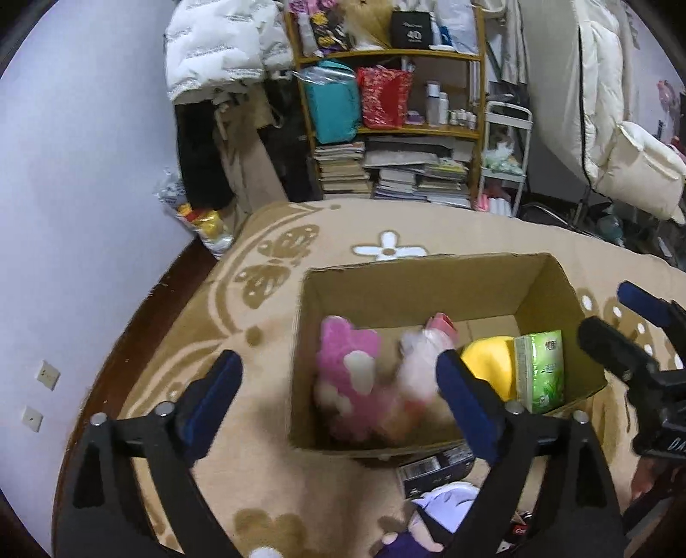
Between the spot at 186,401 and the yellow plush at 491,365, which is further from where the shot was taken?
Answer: yellow plush at 491,365
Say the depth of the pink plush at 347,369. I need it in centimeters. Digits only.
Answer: 22.2
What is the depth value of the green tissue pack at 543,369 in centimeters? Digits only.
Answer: 16.4
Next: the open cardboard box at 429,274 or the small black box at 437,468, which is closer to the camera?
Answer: small black box
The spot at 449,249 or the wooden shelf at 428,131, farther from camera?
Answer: wooden shelf at 428,131
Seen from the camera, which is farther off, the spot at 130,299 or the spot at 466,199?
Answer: spot at 466,199
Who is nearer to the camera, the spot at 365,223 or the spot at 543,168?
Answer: spot at 365,223
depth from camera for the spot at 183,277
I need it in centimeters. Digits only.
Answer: 110.8
